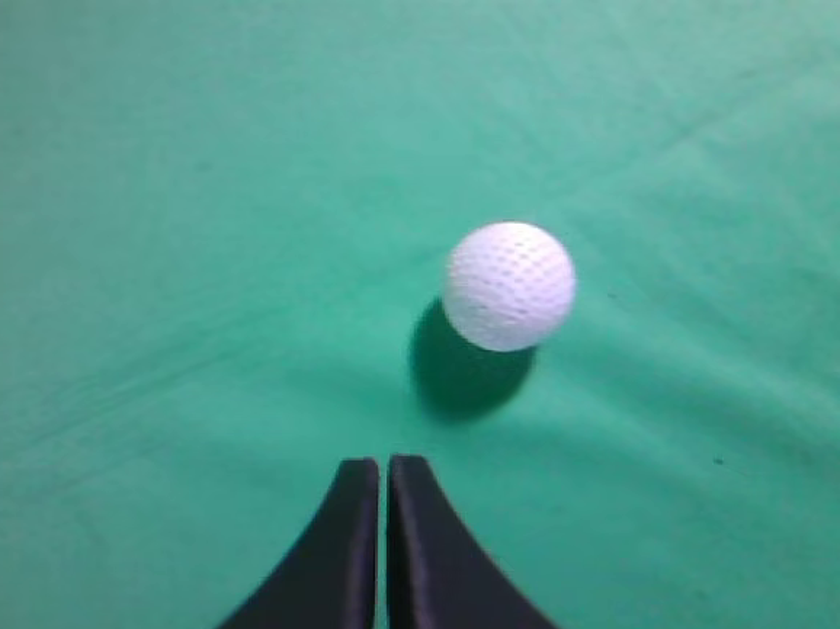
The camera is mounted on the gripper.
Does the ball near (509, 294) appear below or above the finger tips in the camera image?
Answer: above
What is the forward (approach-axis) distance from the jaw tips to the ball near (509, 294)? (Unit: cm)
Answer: roughly 9 centimetres
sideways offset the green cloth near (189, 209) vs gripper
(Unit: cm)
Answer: left by 7 centimetres
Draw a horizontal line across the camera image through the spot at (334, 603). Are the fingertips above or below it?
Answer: above
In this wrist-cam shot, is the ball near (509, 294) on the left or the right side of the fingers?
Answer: right
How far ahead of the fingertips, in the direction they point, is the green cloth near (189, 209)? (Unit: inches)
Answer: roughly 6 inches
